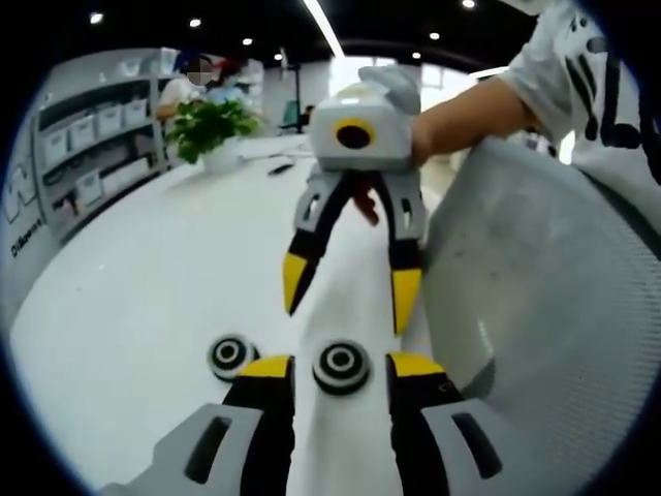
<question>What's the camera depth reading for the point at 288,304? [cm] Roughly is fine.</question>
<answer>17 cm</answer>
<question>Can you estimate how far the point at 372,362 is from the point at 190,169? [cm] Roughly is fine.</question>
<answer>114 cm</answer>
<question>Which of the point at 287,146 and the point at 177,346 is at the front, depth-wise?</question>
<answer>the point at 177,346</answer>
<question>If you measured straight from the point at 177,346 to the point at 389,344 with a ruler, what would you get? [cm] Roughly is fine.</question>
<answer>21 cm</answer>
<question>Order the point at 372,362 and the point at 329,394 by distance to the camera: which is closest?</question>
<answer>the point at 329,394</answer>
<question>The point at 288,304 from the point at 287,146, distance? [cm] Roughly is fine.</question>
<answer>114 cm</answer>
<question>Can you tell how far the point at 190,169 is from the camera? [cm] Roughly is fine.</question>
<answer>85 cm</answer>
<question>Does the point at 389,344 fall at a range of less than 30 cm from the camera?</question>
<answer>yes</answer>
